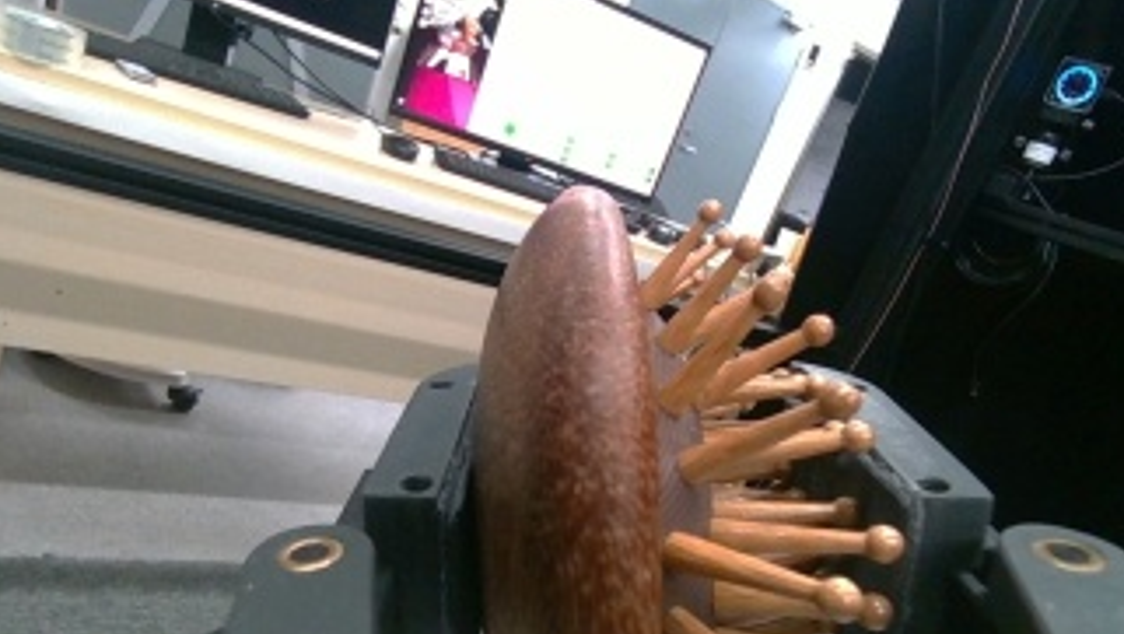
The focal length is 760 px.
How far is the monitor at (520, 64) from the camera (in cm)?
160.9
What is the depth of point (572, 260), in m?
0.084
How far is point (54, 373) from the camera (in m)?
1.654
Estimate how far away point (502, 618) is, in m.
0.076
